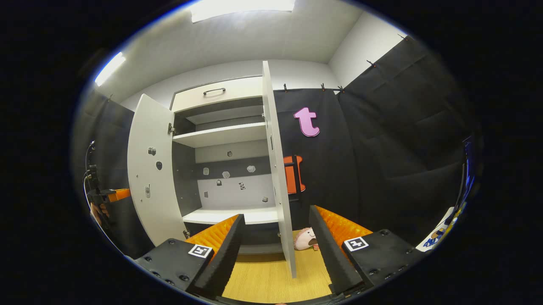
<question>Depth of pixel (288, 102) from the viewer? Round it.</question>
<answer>Somewhere near 96 cm.</answer>
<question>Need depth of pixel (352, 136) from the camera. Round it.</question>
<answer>Pixel (352, 136) sits about 87 cm away.</answer>
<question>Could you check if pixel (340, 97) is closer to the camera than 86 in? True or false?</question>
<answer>true</answer>
